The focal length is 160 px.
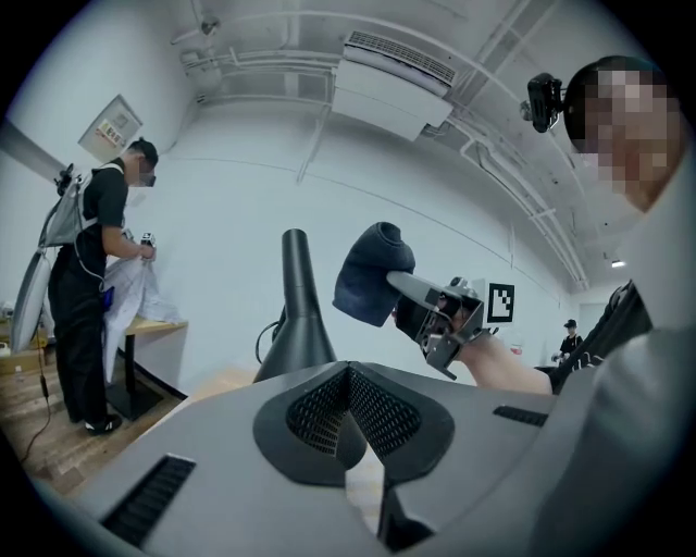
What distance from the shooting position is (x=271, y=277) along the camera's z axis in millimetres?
1112

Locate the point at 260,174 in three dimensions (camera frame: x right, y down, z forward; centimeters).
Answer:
(-73.7, -90.9, 117.8)

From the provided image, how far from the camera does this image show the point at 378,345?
3.861 feet

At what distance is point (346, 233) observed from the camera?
124.6 centimetres

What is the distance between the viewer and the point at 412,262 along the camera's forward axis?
0.218 meters

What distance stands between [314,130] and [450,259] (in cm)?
187.0

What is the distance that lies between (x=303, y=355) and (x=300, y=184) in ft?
4.665

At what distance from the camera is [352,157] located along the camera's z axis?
1.352 m

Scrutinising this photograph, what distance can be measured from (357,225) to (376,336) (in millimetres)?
875

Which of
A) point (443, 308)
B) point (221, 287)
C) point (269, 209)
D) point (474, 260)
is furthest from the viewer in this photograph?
point (474, 260)

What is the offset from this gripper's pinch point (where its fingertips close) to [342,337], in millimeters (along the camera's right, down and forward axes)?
(-38, 361, 1027)

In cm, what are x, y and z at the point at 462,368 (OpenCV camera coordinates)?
(111.6, 84.8, 127.1)

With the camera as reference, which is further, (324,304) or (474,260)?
(474,260)

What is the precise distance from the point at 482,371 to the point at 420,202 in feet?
5.219

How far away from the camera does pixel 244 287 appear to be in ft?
3.516

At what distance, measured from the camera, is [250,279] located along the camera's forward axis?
3.564ft

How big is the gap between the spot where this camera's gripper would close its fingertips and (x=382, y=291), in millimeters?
129

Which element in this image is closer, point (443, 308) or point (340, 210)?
point (443, 308)

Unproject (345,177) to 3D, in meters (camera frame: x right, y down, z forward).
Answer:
(-0.009, -0.899, 1.308)

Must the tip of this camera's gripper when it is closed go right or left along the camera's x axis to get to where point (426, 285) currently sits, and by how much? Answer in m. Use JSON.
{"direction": "right", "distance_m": 0.095}

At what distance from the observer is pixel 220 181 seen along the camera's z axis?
3.645ft

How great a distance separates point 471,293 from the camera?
0.191 metres

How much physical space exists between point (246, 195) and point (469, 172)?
2612mm

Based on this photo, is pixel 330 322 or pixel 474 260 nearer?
pixel 330 322

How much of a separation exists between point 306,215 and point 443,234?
4.152 feet

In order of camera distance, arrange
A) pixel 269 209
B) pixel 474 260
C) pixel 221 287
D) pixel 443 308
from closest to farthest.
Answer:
pixel 443 308 → pixel 221 287 → pixel 269 209 → pixel 474 260

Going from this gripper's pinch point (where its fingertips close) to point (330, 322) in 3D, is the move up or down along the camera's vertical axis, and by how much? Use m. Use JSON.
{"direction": "down", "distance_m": 0.249}
